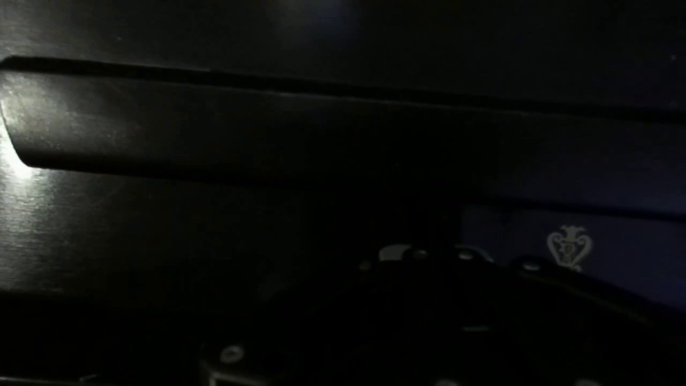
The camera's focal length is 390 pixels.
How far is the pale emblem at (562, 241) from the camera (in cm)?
18.2
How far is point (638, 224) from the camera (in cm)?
17.5
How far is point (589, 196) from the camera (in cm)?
17.1
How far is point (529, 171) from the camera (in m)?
0.169
